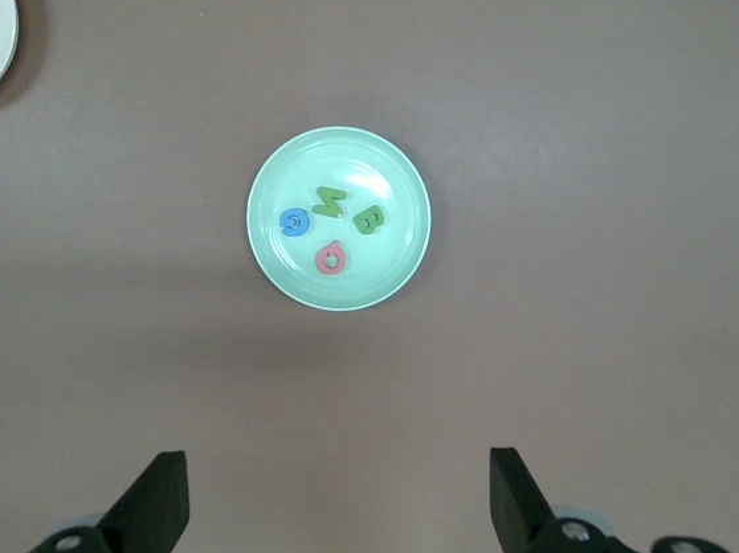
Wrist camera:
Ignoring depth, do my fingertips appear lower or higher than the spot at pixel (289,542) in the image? Higher
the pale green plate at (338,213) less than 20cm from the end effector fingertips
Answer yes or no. No
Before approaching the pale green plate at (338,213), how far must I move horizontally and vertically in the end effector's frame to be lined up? Left: 2.3cm; up: 7.7cm
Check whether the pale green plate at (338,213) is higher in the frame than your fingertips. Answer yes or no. Yes
